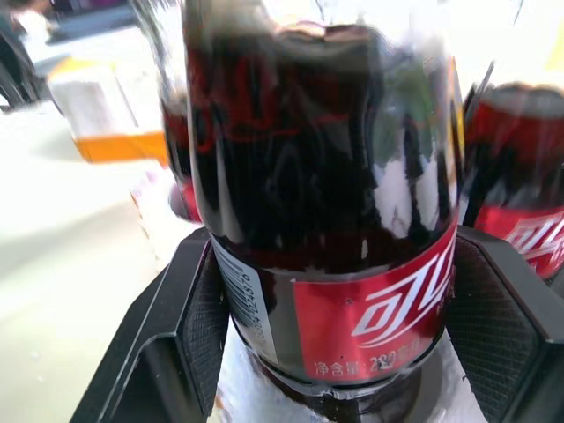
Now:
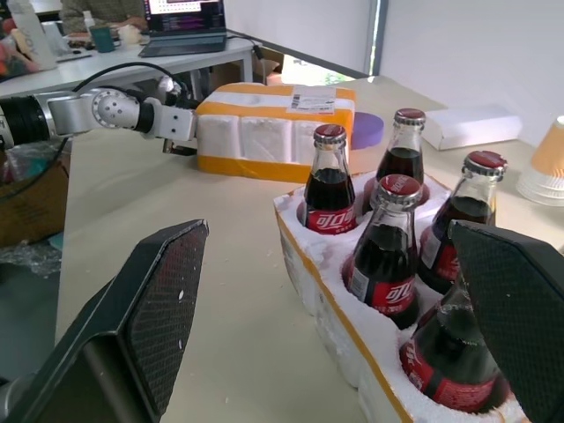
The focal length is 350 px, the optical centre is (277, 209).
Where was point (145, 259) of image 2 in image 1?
on the gripper
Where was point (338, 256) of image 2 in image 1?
hidden
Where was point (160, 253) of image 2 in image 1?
on the gripper
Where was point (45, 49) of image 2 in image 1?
out of view
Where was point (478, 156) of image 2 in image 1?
out of view
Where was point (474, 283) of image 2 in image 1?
on the gripper
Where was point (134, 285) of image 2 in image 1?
on the gripper
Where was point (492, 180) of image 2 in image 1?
out of view
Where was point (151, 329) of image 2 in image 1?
on the gripper
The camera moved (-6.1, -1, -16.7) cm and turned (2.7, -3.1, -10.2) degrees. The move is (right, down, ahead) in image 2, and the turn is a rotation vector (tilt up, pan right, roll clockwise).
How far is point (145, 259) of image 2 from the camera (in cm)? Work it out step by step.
In image 1: it moves with the camera, so can't triangulate
Depth by eye ≈ 7.0 cm
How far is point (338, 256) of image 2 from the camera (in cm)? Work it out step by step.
In image 1: hidden, so can't triangulate
Depth by eye ≈ 29.1 cm
